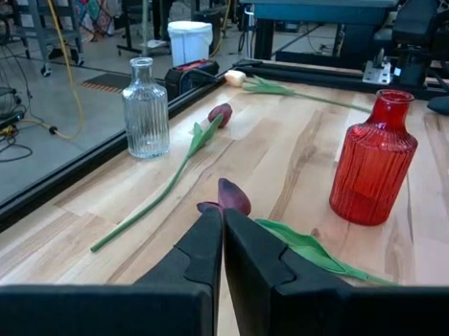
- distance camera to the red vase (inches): 10.8
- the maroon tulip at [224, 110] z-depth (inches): 19.8
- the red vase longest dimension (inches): 5.2
